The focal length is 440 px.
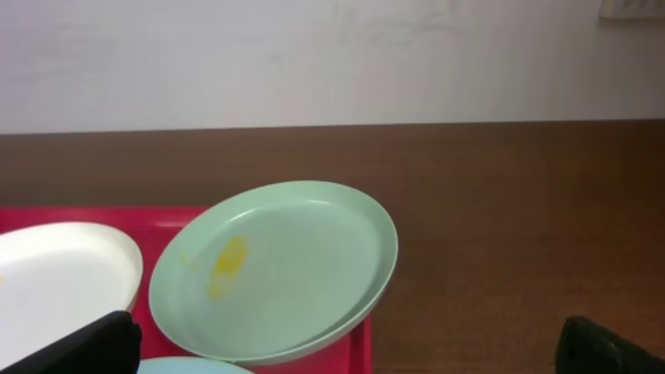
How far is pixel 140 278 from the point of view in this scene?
33.8 centimetres

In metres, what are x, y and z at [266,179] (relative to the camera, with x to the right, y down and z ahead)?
(-0.074, -0.009, 0.501)

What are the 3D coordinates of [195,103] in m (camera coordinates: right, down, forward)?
(-0.191, -0.117, 0.619)

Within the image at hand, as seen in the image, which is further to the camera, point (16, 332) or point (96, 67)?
point (96, 67)

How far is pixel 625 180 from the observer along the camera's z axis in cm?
47.1

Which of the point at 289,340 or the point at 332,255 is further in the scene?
the point at 332,255

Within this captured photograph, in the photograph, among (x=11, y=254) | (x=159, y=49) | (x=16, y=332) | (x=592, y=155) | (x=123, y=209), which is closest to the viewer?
(x=16, y=332)

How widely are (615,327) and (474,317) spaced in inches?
3.81

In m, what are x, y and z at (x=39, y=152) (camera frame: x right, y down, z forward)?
(-0.386, -0.046, 0.588)

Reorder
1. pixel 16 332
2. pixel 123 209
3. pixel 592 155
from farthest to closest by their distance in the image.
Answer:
pixel 592 155, pixel 123 209, pixel 16 332

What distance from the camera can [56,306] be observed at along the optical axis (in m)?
0.34

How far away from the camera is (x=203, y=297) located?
33.5 cm

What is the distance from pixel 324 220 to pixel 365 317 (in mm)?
108

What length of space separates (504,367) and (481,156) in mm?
304

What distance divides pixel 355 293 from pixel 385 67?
36.5 centimetres

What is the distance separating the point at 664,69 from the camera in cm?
58.6

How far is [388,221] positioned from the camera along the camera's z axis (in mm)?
353

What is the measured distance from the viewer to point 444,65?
58.7 cm

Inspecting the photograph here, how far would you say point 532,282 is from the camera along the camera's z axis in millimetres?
343

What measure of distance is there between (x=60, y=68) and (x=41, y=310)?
394 mm

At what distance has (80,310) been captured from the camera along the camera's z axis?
0.33 m

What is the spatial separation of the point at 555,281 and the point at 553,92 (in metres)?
0.36

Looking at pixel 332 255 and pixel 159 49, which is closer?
pixel 332 255
